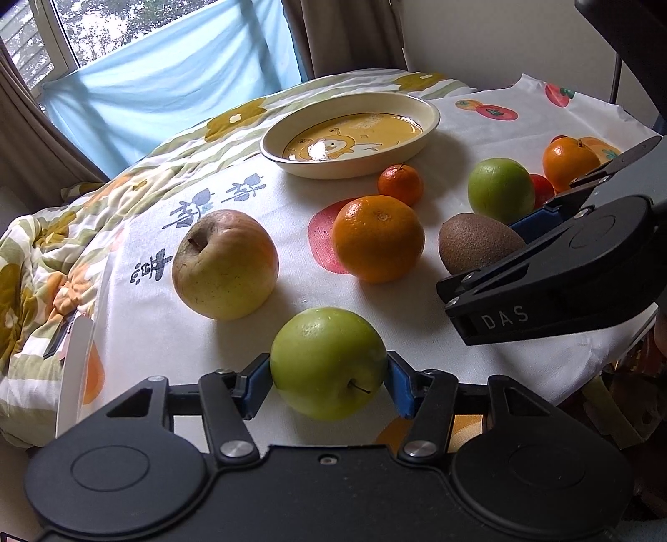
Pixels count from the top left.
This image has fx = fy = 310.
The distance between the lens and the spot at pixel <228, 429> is 0.070 m.
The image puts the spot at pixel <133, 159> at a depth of 1.320 m.
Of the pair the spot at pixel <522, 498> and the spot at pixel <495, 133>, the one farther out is the spot at pixel <495, 133>.
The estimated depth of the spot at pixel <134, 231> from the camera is 0.347 m.
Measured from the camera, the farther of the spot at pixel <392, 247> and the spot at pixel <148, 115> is the spot at pixel <148, 115>.
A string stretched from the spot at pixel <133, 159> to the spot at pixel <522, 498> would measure 1.832 m.
